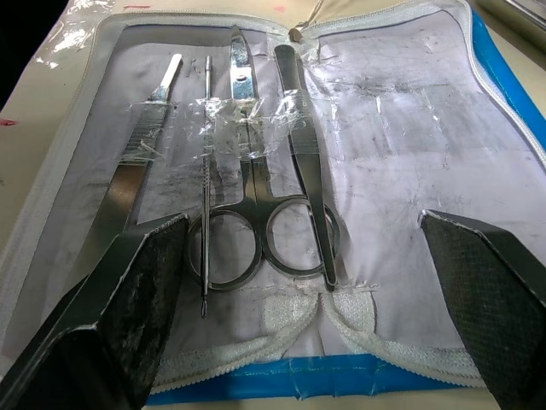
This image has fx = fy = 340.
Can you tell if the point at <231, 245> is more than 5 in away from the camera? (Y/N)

N.

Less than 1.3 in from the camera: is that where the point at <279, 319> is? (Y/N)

N.

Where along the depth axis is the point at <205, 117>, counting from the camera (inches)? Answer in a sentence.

In this image, the depth of the point at <205, 117> is roughly 4.9 in.

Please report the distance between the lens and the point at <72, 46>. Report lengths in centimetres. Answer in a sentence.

Relative to the camera, the point at <72, 46> sits at a depth of 16.9 cm.

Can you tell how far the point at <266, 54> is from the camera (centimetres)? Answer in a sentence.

The estimated depth of the point at <266, 54> from the camera is 14.8 cm.

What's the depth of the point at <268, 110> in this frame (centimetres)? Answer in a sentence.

Relative to the camera, the point at <268, 110> sits at a depth of 12.5 cm.

